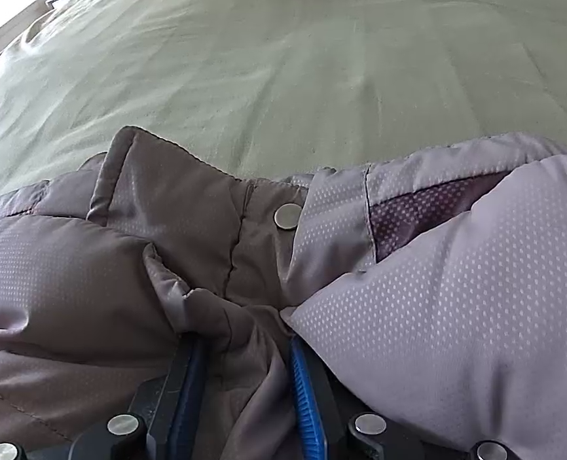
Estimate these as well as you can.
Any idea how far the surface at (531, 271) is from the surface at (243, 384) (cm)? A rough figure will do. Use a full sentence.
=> The 3D distance between the surface at (531, 271) and the surface at (243, 384) comes to 8 centimetres.
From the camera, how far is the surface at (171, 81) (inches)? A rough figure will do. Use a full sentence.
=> The surface at (171, 81) has a depth from the camera of 12 inches.
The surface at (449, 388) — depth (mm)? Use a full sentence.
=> The z-distance from the camera to the surface at (449, 388) is 79 millimetres.
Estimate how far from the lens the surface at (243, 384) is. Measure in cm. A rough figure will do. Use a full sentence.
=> Looking through the camera, the surface at (243, 384) is about 11 centimetres away.
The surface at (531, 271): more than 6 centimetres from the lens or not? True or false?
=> True
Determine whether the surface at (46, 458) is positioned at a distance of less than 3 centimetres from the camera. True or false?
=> False
